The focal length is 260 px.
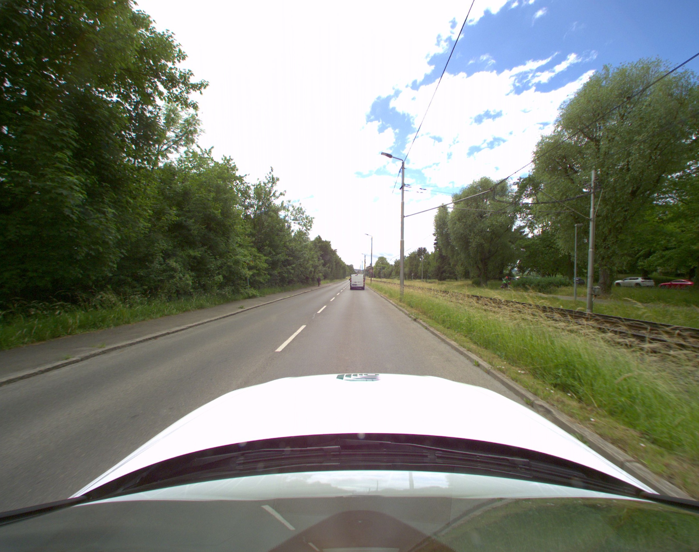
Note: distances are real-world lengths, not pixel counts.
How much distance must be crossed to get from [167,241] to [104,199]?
4222 mm

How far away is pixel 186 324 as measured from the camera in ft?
28.0

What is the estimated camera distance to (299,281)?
33.5 metres

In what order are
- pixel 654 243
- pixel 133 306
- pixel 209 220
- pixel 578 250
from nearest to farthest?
pixel 133 306
pixel 209 220
pixel 578 250
pixel 654 243

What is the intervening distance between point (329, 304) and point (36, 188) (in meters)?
11.1

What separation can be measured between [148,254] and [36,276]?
4.43 metres

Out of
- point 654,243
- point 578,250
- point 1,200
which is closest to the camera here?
point 1,200

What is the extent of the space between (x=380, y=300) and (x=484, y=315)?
1163cm

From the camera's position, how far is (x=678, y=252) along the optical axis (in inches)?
860

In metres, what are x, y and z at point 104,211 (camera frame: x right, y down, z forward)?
(-7.65, -1.89, 8.01)

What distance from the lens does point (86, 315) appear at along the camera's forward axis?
7.05 meters

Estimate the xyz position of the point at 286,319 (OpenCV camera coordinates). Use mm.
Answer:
(-2484, 1625, 9593)

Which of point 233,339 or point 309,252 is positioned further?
point 309,252

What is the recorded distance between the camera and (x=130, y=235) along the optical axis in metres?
9.46

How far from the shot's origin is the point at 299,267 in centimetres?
3012

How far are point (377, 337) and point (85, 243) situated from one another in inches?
333

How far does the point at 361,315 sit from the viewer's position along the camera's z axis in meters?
10.3

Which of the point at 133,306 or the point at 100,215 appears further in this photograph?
the point at 133,306

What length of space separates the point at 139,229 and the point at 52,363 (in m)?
6.32

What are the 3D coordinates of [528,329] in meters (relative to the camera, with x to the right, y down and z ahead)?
(2.83, 0.89, 4.26)

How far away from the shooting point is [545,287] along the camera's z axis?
93.6 feet

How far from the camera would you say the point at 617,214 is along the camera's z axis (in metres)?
19.4

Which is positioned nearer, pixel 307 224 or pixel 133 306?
pixel 133 306
